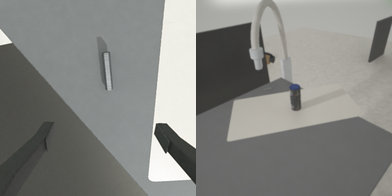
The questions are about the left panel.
Camera distance of the surface at <150, 108>?
1. 62.6 cm
2. 20.2 cm
3. 11.5 cm
4. 35.6 cm
2
Now find how far the surface at <141, 192> is from the surface at <183, 3>.
1. 169.0 cm
2. 91.6 cm
2
From the camera's point of view, is the surface at <20, 40> more than 40 cm away?
1. No
2. Yes
1
Depth reading at the surface at <183, 3>?
1. 15.2 cm
2. 7.1 cm
3. 3.3 cm
4. 32.9 cm
1
The surface at <133, 136> — depth?
1. 22.1 cm
2. 34.4 cm
3. 83.5 cm
4. 53.6 cm
1
How far does the camera sit from the surface at <141, 192>?
1. 82.9 cm
2. 52.8 cm
1
Can you tell how far the surface at <118, 47> is from the camera?
1. 16.8 cm
2. 50.5 cm
3. 29.1 cm
1
